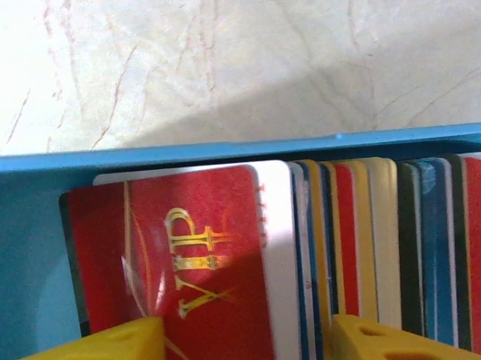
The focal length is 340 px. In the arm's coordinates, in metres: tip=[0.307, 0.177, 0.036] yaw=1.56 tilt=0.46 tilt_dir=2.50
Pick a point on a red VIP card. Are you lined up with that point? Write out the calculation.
Red VIP card: at (168, 245)
Where the gripper would land: (246, 336)
Gap right in the picture ~ -0.019 m
Gap up in the picture ~ 0.027 m
Picture right, in the arm's axes = (cos(yaw), sin(yaw)) = (cos(1.56), sin(1.56)) = (0.011, 1.000)
Picture up, in the arm's axes = (-sin(yaw), cos(yaw)) = (-1.000, 0.011)
Move = gap right * picture right + gap up * picture up = -0.019 * (0.011, 1.000) + 0.027 * (-1.000, 0.011) = (-0.027, -0.019) m
Target = tip + move = (0.307, 0.177) + (-0.027, -0.019) = (0.280, 0.158) m
Length of the move = sqrt((-0.027)**2 + (-0.019)**2) = 0.033 m
Lined up (within 0.02 m)? 0.033 >= 0.02, so no
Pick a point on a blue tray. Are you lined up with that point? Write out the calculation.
Blue tray: at (21, 311)
Where the gripper would land: (246, 336)
Gap right in the picture ~ -0.062 m
Gap up in the picture ~ 0.004 m
Picture right, in the arm's axes = (cos(yaw), sin(yaw)) = (cos(1.56), sin(1.56)) = (0.011, 1.000)
Picture up, in the arm's axes = (-sin(yaw), cos(yaw)) = (-1.000, 0.011)
Move = gap right * picture right + gap up * picture up = -0.062 * (0.011, 1.000) + 0.004 * (-1.000, 0.011) = (-0.005, -0.062) m
Target = tip + move = (0.307, 0.177) + (-0.005, -0.062) = (0.302, 0.115) m
Length of the move = sqrt((-0.005)**2 + (-0.062)**2) = 0.062 m
Lined up (within 0.02 m)? 0.062 >= 0.02, so no
